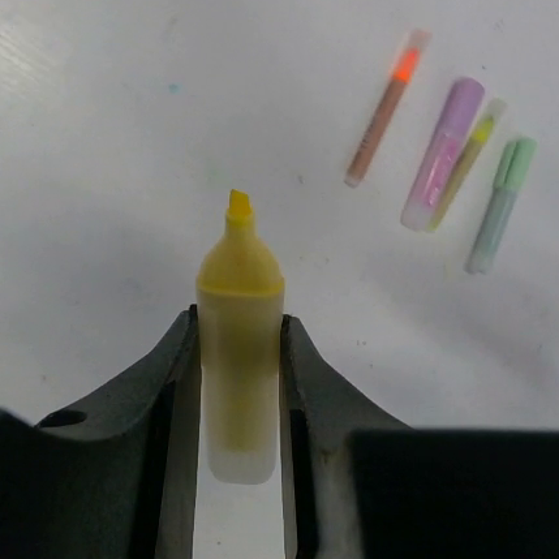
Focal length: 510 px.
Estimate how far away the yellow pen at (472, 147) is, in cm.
43.4
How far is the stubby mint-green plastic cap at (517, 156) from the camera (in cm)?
42.3
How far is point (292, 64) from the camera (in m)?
0.332
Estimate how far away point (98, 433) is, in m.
0.064
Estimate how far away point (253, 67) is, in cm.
32.1
